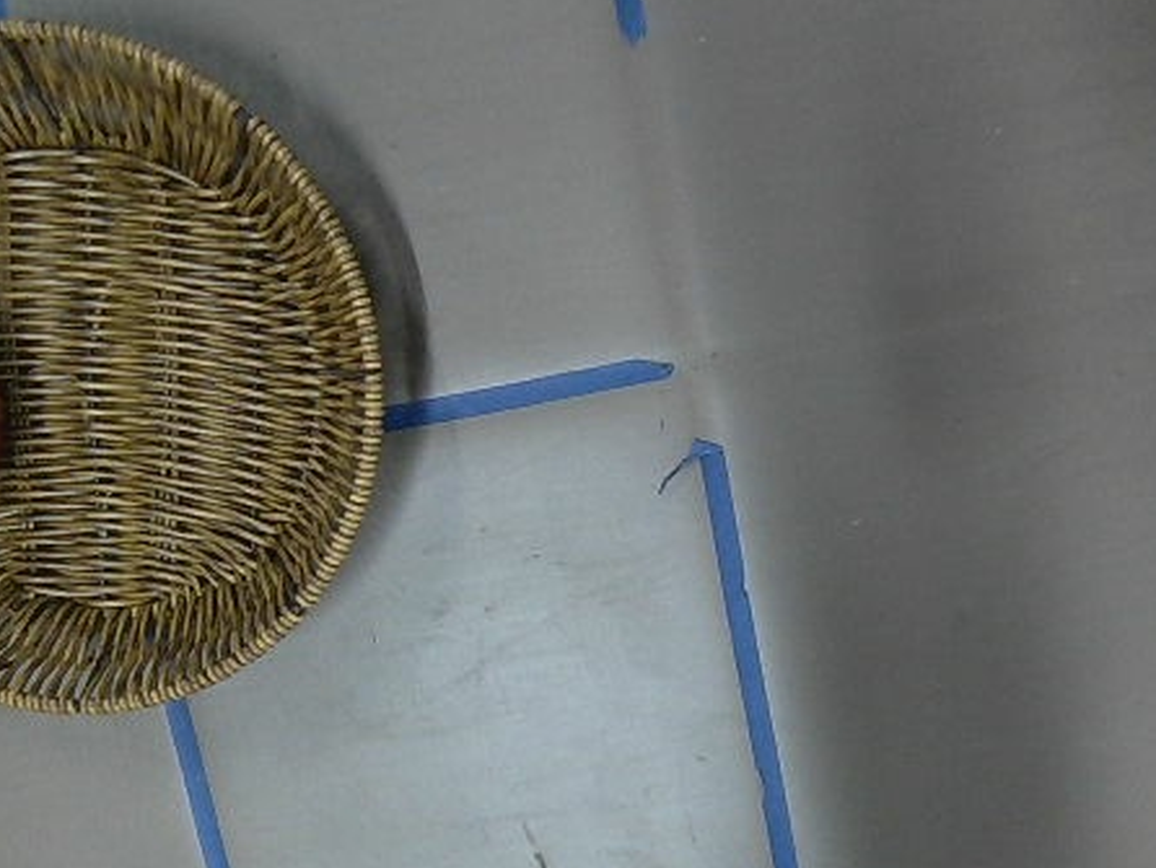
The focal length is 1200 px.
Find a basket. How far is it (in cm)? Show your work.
Pixel: (84, 211)
Opposite edges: (121, 40), (121, 708)
Span in pixels = 708 - 40 = 668 px
Real span: about 24.4 cm
Distance from the camera = focal length * real span / span in pixels = 1200 * 24.4 / 668 = 43.8 cm
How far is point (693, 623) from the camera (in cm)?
47.7
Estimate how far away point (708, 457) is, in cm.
46.7
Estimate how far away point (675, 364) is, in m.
0.46
